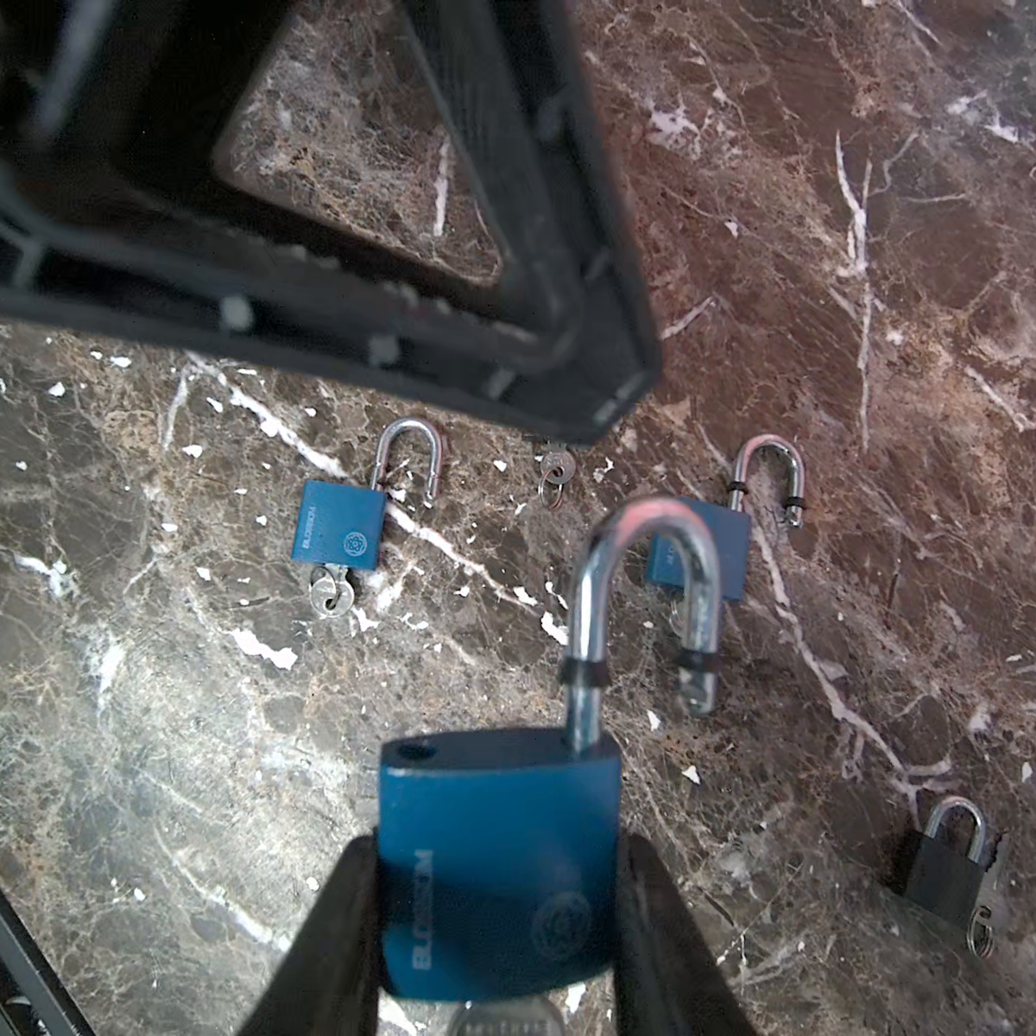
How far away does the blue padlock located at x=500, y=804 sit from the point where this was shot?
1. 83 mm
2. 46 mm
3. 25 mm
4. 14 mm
1. 83 mm
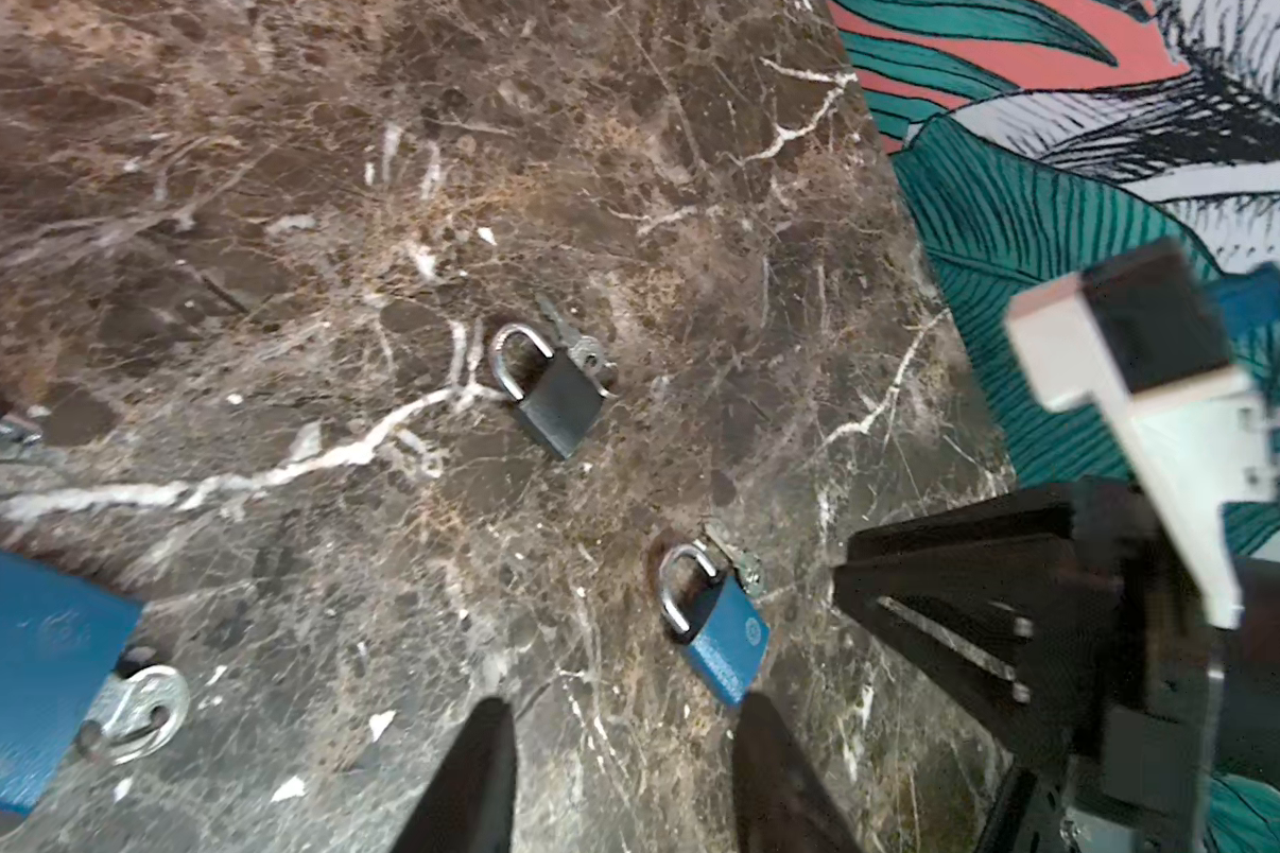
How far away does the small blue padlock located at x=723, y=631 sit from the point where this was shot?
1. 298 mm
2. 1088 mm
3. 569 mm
1. 298 mm
